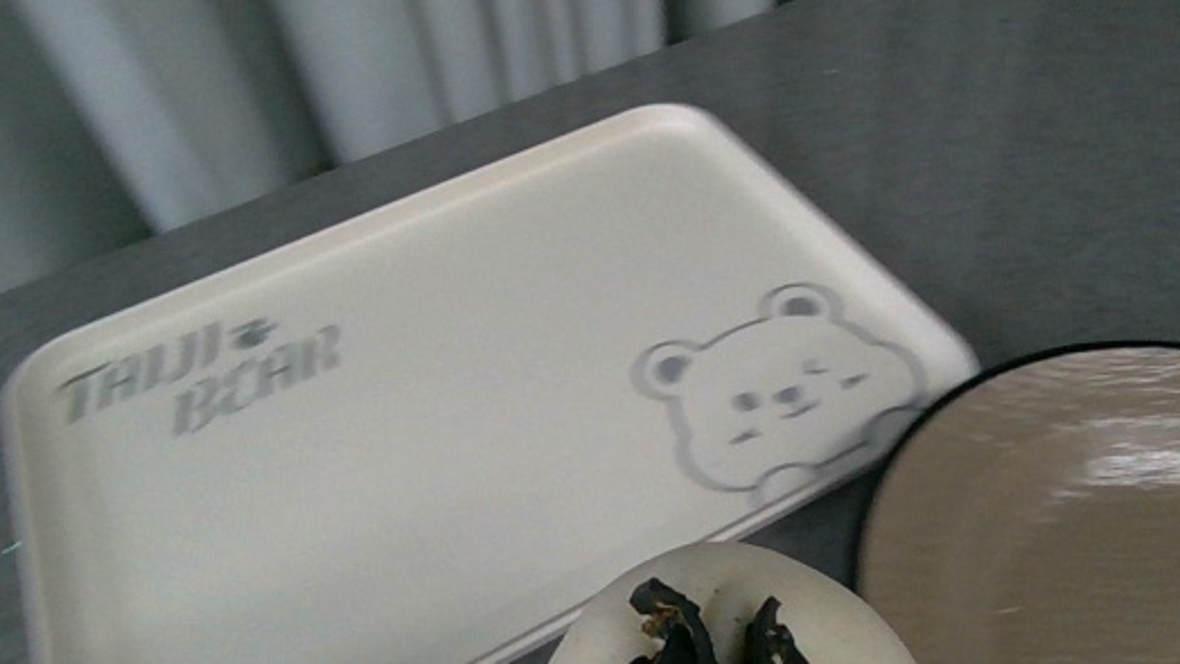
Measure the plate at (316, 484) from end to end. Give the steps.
Physical span ≈ 38.6 cm
Edge pixels: (30, 635), (818, 215)
Apparent span = √((818 - 30)² + (635 - 215)²) = 893 px
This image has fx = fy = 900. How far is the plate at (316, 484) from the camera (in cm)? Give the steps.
Distance = focal length · physical span / apparent span = 900 · 38.6 / 893 = 38.9 cm
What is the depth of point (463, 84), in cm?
51.1
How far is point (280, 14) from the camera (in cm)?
46.2
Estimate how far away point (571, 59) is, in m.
0.530
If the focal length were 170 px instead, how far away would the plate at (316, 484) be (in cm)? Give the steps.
Distance = focal length · physical span / apparent span = 170 · 38.6 / 893 = 7.3 cm
